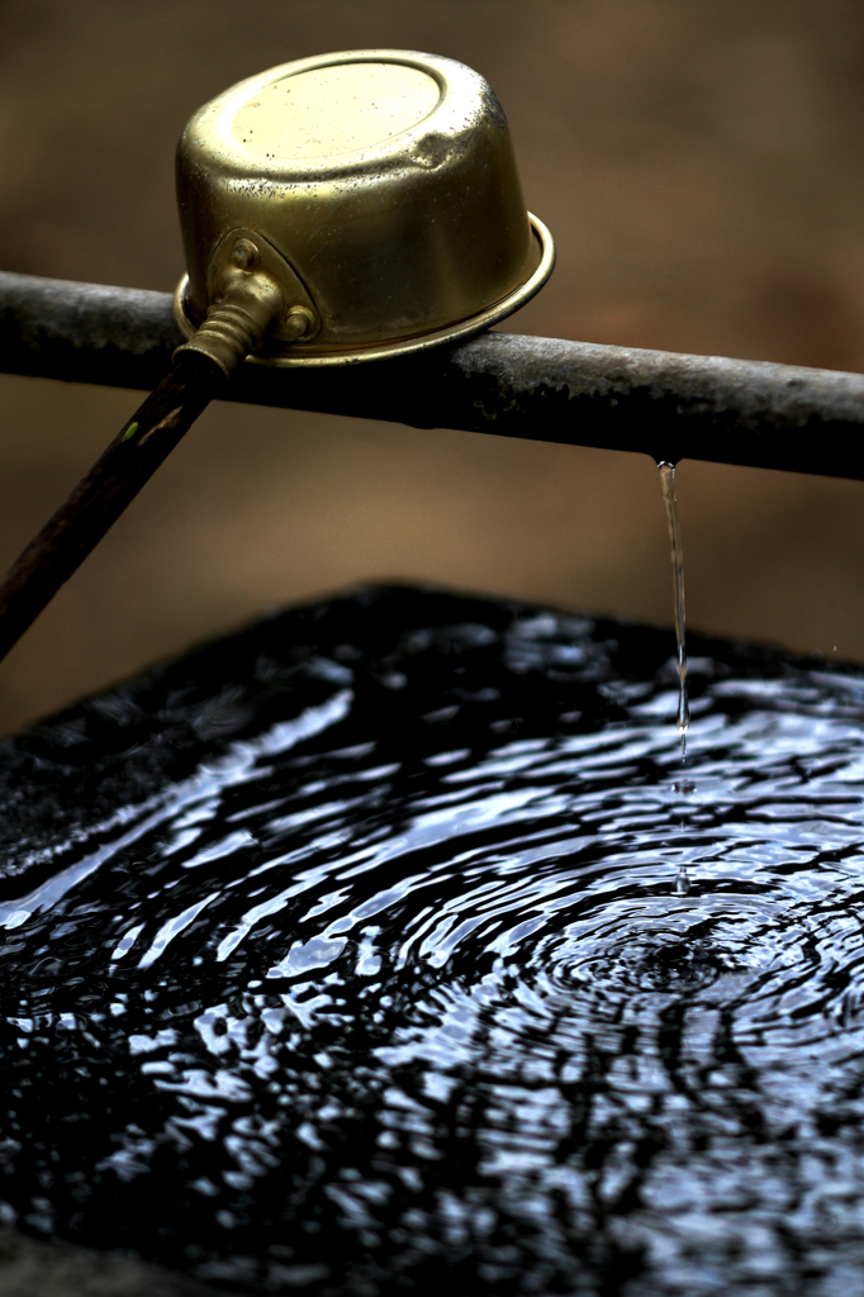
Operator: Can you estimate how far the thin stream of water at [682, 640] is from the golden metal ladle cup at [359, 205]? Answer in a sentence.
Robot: From the golden metal ladle cup at [359, 205] to the thin stream of water at [682, 640] it is 16.3 centimetres.
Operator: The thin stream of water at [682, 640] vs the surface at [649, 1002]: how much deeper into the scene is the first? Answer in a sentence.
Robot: Subtracting the depth of the surface at [649, 1002] from that of the thin stream of water at [682, 640] gives 9.3 centimetres.
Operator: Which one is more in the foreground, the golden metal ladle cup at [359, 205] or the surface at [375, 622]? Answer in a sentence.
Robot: Of the golden metal ladle cup at [359, 205] and the surface at [375, 622], the shallower in depth is the golden metal ladle cup at [359, 205].
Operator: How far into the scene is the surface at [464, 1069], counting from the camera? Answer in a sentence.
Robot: The surface at [464, 1069] has a depth from the camera of 51.5 centimetres.
